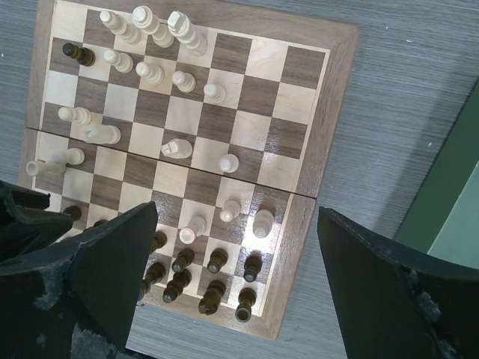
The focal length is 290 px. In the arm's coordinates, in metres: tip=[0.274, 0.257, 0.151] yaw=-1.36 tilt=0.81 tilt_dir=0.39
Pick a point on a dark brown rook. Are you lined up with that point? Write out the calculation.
Dark brown rook: at (208, 306)
Spot straight below the gripper: (259, 190)
Error right in the image: about -0.036 m
Error up in the image: about -0.093 m
Image right, in the arm's axes = (cos(yaw), sin(yaw)) = (cos(-1.36), sin(-1.36)) = (0.209, -0.978)
Image up, in the arm's axes = (-sin(yaw), cos(yaw)) = (0.978, 0.209)
Move = error right * image right + error up * image up = -0.036 * (0.209, -0.978) + (-0.093) * (0.978, 0.209) = (-0.098, 0.016) m
Target = tip + move = (0.274, 0.257) + (-0.098, 0.016) = (0.176, 0.273) m
Distance to move = sqrt((-0.098)^2 + 0.016^2) = 0.099 m
Lined up (within 0.02 m)? 0.099 >= 0.02, so no
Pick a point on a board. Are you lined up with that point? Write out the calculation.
Board: at (281, 65)
Spot straight below the gripper: (259, 190)
Error right in the image: about 0.017 m
Error up in the image: about 0.105 m
Image right, in the arm's axes = (cos(yaw), sin(yaw)) = (cos(-1.36), sin(-1.36)) = (0.209, -0.978)
Image up, in the arm's axes = (-sin(yaw), cos(yaw)) = (0.978, 0.209)
Move = error right * image right + error up * image up = 0.017 * (0.209, -0.978) + 0.105 * (0.978, 0.209) = (0.106, 0.005) m
Target = tip + move = (0.274, 0.257) + (0.106, 0.005) = (0.380, 0.262) m
Distance to move = sqrt(0.106^2 + 0.005^2) = 0.106 m
Lined up (within 0.02 m)? 0.106 >= 0.02, so no
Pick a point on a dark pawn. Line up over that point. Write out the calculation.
Dark pawn: at (84, 55)
Spot straight below the gripper: (259, 190)
Error right in the image: about -0.152 m
Error up in the image: about 0.115 m
Image right, in the arm's axes = (cos(yaw), sin(yaw)) = (cos(-1.36), sin(-1.36)) = (0.209, -0.978)
Image up, in the arm's axes = (-sin(yaw), cos(yaw)) = (0.978, 0.209)
Move = error right * image right + error up * image up = -0.152 * (0.209, -0.978) + 0.115 * (0.978, 0.209) = (0.081, 0.173) m
Target = tip + move = (0.274, 0.257) + (0.081, 0.173) = (0.355, 0.430) m
Distance to move = sqrt(0.081^2 + 0.173^2) = 0.191 m
Lined up before moving (within 0.02 m)? 0.191 >= 0.02, so no
